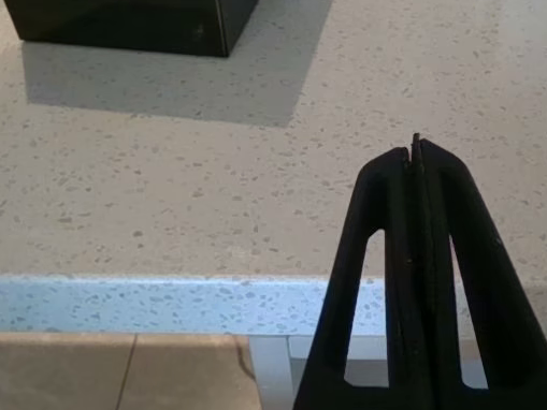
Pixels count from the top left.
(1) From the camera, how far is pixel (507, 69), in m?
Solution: 0.341 metres
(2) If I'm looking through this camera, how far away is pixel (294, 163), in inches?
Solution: 12.1 inches
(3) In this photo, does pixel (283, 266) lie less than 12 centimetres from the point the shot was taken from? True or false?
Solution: false
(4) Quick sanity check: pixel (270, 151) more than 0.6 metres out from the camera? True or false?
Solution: false
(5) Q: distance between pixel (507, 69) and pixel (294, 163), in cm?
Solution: 12.5 centimetres
